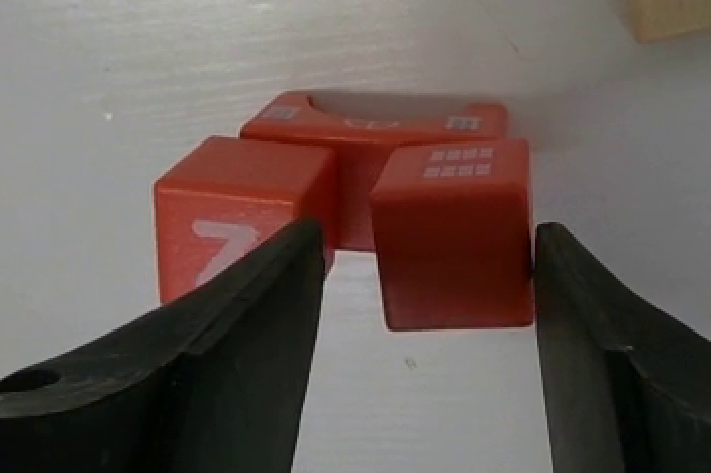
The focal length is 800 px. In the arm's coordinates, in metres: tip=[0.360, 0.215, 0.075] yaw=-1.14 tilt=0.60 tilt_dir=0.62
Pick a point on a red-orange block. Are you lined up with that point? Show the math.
Red-orange block: at (449, 205)
Going straight down, the gripper lands at: (425, 239)
Gap right in the image ≈ 0.005 m
Gap up in the image ≈ 0.008 m
Image right, in the arm's axes = (cos(yaw), sin(yaw)) = (cos(-1.14), sin(-1.14)) = (0.418, -0.909)
Image up, in the arm's axes = (-sin(yaw), cos(yaw)) = (0.909, 0.418)
Move = gap right · image right + gap up · image up = 0.005 · (0.418, -0.909) + 0.008 · (0.909, 0.418) = (0.009, -0.001) m
Target = tip + move = (0.360, 0.215) + (0.009, -0.001) = (0.369, 0.214) m
Length of the move = √(0.009² + (-0.001)²) = 0.009 m
Lined up (within 0.02 m)? 0.009 < 0.02, so yes
